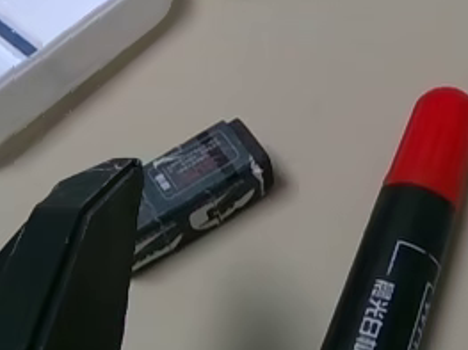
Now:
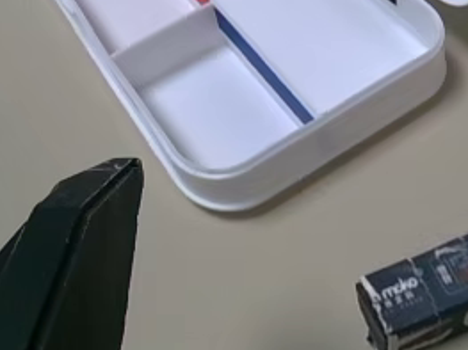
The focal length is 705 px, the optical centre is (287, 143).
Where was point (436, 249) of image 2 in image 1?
[155, 160]
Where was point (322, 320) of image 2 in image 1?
hidden
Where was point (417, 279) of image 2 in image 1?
hidden
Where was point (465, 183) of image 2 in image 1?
[190, 100]
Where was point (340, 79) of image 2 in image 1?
[63, 18]
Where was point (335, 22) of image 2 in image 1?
out of view
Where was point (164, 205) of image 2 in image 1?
out of view
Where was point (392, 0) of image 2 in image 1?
out of view
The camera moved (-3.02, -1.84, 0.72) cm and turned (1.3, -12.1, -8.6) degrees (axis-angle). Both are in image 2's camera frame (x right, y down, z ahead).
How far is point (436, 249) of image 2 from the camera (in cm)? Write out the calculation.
Match in image 1: (155, 160)
Lens distortion: small
Without the rotation = (155, 160) rotated by (-1.3, 12.1, 8.6) degrees = (303, 167)
Shift in x = 303 − 436 = -133 px
Pixels from centre = 303 − 287 = 16 px
Depth = (focal length × move right − pixels from centre × move ahead) / shift = (705 × (-3.02) − 16 × 0.72) / (-133) = (-2129.1 − 11.52) / (-133) = -2140.62 / (-133) = 16.1 cm
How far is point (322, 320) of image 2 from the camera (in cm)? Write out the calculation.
Match in image 1: hidden, so can't triangulate
Depth by eye ≈ 16.5 cm
